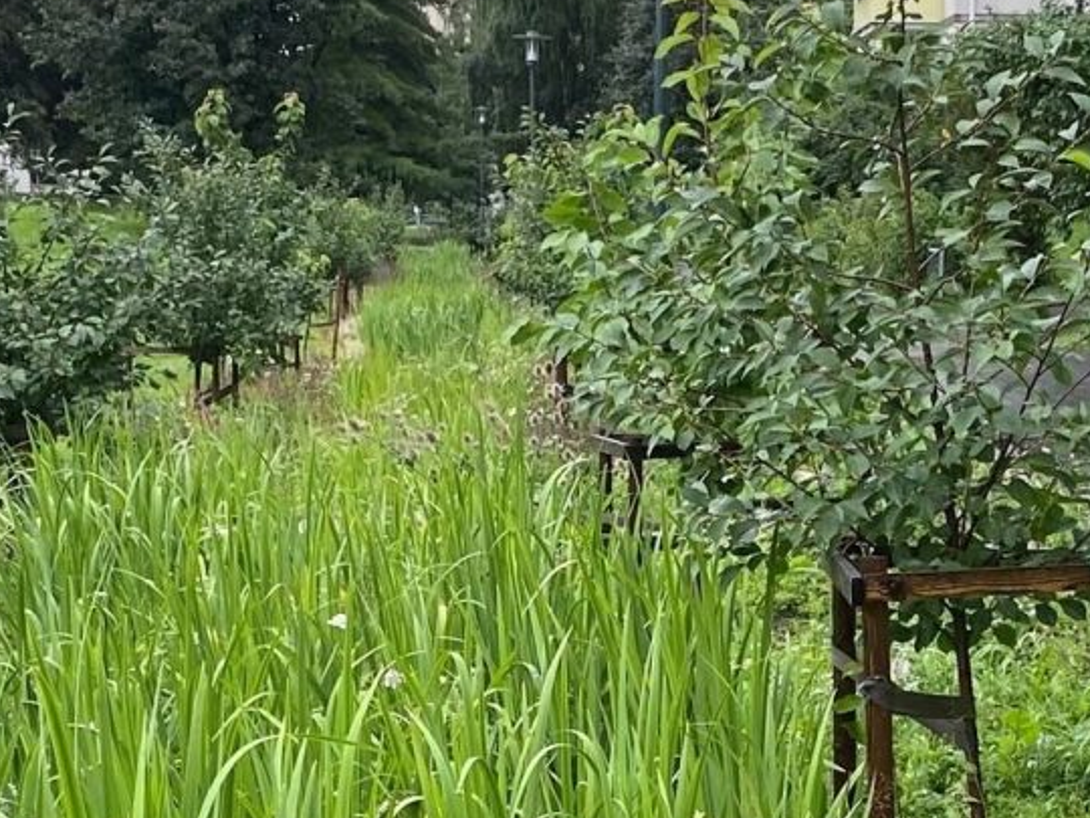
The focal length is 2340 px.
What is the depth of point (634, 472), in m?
5.86
